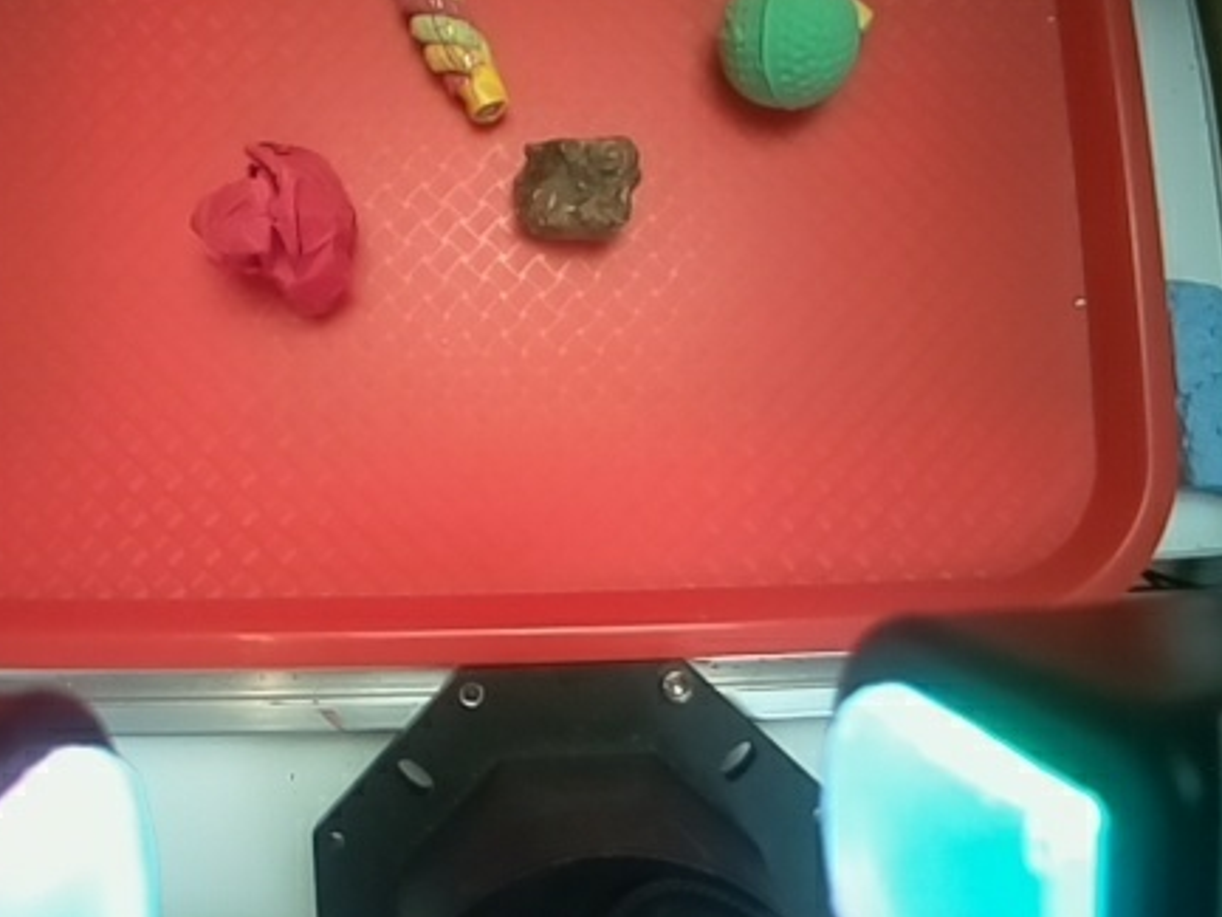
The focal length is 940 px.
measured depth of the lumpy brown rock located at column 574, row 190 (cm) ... 27.2
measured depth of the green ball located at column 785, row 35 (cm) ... 26.3
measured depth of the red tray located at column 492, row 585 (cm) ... 28.2
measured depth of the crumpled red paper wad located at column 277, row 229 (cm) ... 25.6
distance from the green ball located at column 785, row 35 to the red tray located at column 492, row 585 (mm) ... 182
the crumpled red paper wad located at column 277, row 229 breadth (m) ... 0.040
